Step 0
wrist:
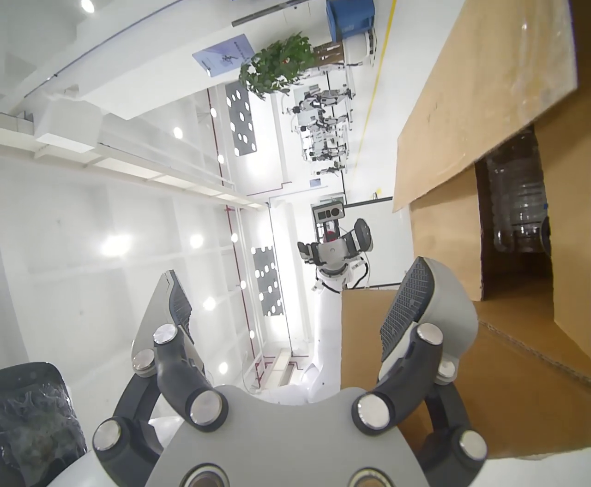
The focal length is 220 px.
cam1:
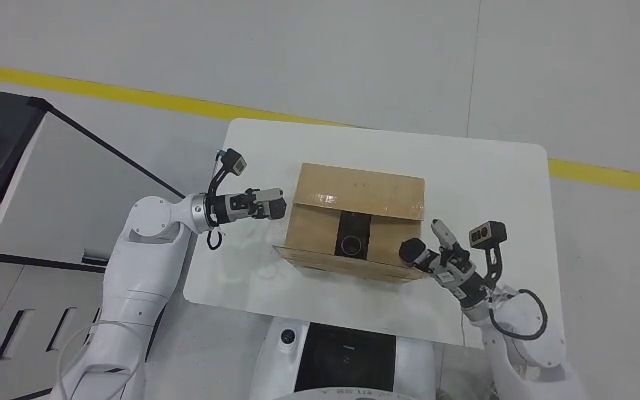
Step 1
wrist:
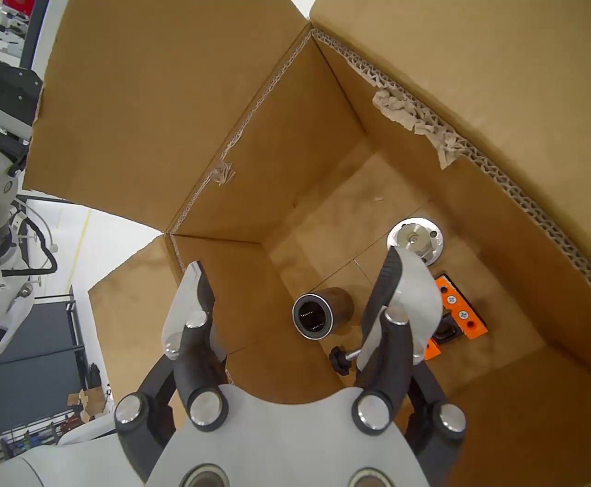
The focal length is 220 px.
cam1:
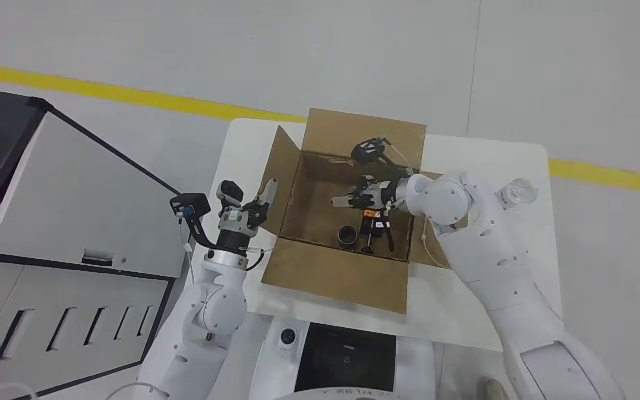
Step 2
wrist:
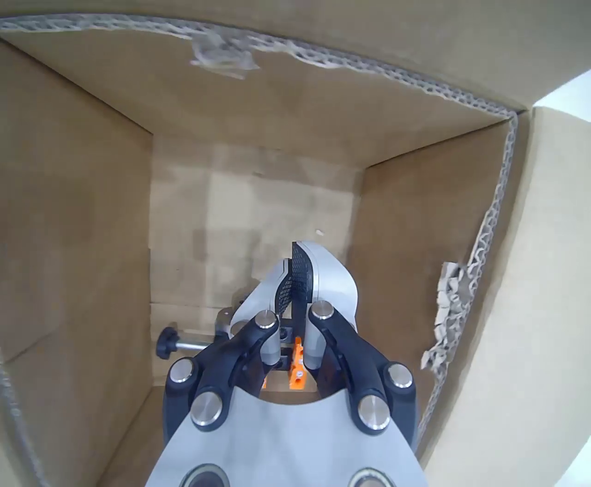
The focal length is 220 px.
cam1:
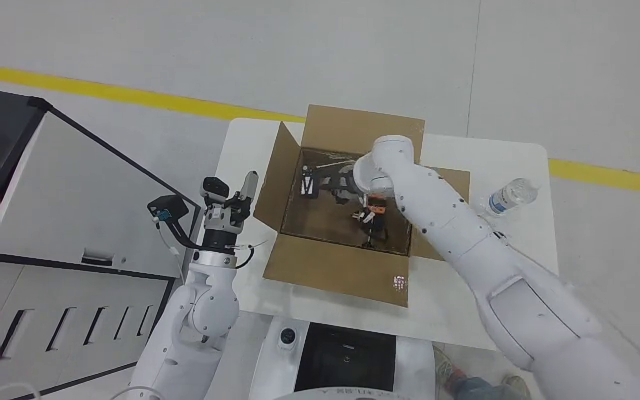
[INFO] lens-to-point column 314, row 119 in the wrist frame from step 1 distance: 0.2 metres.
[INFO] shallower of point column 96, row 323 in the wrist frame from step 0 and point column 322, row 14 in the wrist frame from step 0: Point column 322, row 14 in the wrist frame from step 0.
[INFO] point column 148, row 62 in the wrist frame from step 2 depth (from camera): 0.1 metres.
